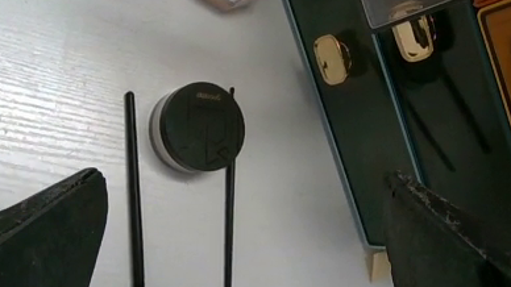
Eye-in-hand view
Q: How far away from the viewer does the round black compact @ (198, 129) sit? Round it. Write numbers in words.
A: fourteen inches
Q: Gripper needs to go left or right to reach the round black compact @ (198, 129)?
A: left
